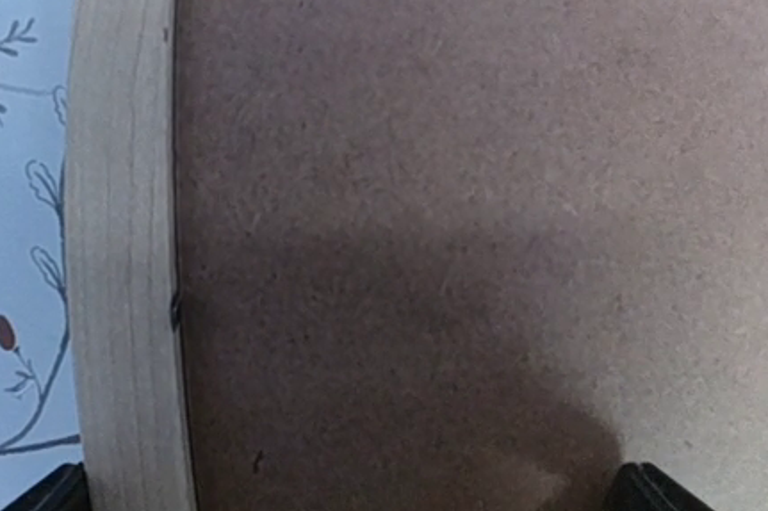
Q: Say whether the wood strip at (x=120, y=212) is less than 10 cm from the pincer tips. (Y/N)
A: Y
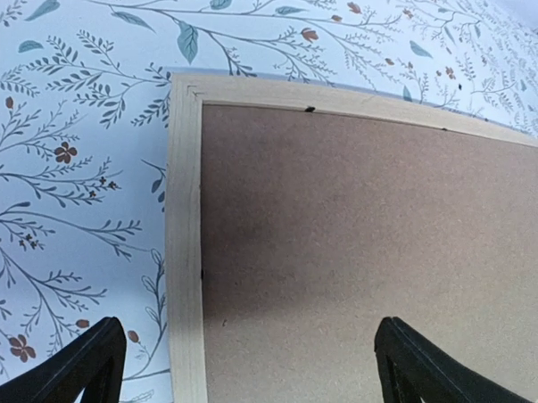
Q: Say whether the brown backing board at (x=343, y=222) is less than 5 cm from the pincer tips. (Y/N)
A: N
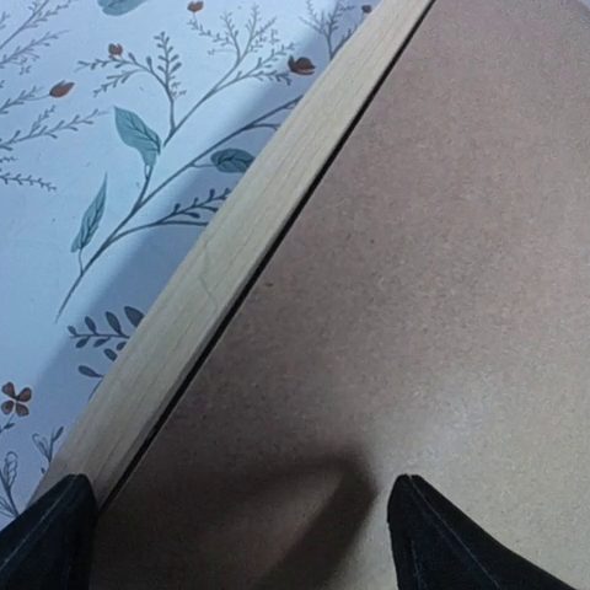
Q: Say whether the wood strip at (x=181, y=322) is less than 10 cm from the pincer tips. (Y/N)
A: Y
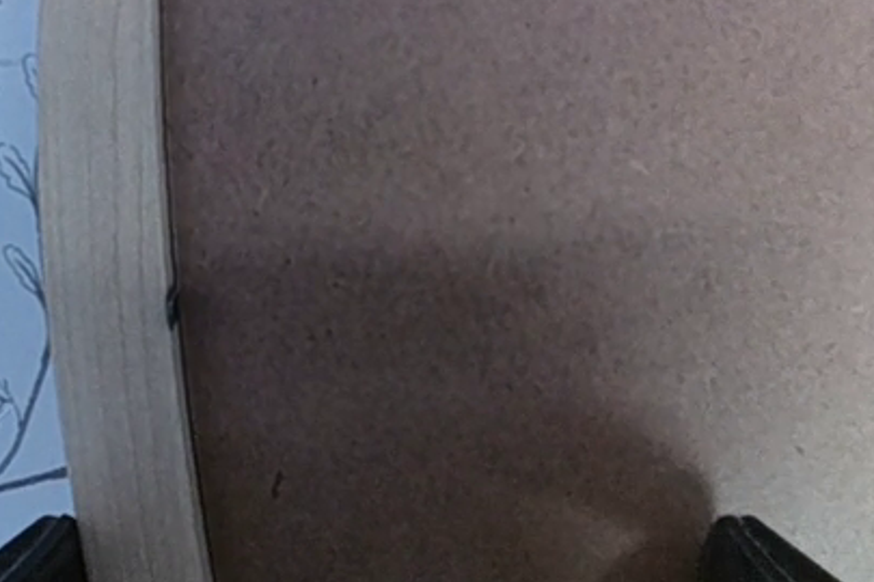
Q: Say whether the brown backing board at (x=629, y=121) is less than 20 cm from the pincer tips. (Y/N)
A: Y
